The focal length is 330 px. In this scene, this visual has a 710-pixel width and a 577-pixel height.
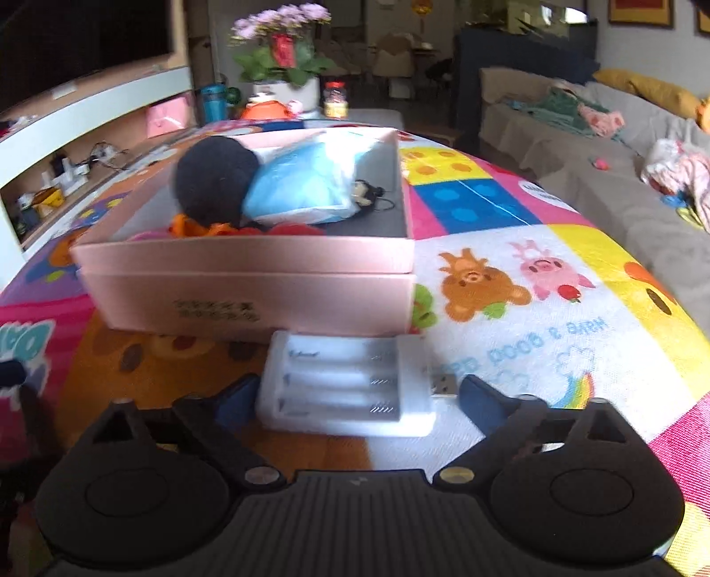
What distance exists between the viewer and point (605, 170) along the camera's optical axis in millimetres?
719

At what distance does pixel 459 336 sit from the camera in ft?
0.599

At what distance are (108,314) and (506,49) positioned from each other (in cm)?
225.1

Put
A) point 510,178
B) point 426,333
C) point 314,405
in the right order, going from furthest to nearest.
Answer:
point 510,178 → point 426,333 → point 314,405

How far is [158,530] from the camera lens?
0.038 m

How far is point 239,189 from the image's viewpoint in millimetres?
217

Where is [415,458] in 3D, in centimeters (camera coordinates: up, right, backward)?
(-7.0, 2.5, -13.3)

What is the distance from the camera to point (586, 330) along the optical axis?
172 millimetres

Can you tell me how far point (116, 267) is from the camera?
0.149m

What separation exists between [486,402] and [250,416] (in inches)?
3.36

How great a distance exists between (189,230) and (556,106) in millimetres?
1556

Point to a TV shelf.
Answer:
(89,147)

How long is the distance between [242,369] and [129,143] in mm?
2478

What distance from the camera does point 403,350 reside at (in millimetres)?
134

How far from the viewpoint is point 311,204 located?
0.620 ft

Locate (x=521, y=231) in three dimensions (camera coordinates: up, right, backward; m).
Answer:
(0.060, 0.139, -0.257)

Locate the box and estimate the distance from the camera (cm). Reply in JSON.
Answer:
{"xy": [249, 293], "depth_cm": 15.4}

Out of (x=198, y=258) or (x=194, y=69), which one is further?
(x=194, y=69)

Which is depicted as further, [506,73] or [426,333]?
[506,73]

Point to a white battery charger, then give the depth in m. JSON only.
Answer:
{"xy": [346, 386], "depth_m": 0.126}
